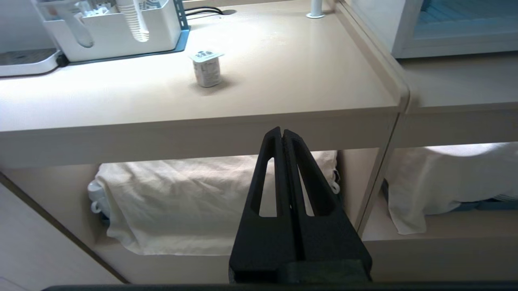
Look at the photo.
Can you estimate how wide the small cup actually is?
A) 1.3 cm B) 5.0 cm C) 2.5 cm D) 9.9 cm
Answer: B
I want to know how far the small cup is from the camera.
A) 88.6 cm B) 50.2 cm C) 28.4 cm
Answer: B
